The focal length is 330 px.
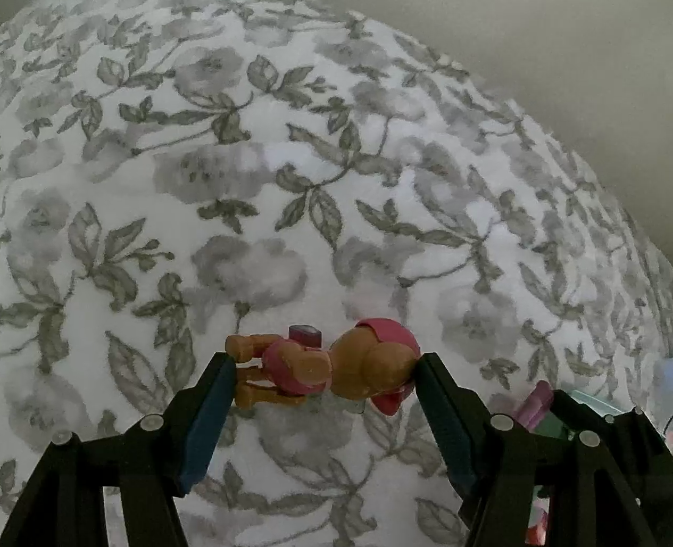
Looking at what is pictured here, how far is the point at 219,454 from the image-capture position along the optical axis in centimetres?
14.8

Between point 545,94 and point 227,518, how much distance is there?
1.674 ft

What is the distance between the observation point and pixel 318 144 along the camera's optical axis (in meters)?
0.214

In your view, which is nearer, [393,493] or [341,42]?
[393,493]

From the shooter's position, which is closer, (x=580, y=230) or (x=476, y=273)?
(x=476, y=273)

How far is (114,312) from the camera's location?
0.502 ft

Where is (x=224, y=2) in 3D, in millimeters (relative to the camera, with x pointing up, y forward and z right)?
(299, 252, -120)

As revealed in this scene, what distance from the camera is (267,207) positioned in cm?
19.4

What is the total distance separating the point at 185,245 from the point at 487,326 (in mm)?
202

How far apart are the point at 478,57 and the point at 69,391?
1.613 ft

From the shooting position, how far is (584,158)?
33.7 cm

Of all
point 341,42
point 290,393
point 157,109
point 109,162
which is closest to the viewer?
point 290,393

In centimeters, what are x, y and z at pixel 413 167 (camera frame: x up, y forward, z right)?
(7.7, 22.6, 5.7)

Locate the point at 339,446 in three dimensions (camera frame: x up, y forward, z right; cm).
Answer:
(-9.6, 16.4, 0.2)

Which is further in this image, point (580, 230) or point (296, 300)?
point (580, 230)

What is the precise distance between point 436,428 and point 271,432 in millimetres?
103

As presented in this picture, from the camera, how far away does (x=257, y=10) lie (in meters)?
0.256

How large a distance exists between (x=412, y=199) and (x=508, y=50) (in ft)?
0.872

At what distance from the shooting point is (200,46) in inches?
8.83

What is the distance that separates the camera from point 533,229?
0.240 m

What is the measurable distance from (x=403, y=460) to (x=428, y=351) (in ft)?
0.226

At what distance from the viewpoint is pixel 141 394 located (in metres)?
0.145

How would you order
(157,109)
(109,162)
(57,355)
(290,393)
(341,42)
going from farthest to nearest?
(341,42) → (157,109) → (109,162) → (57,355) → (290,393)
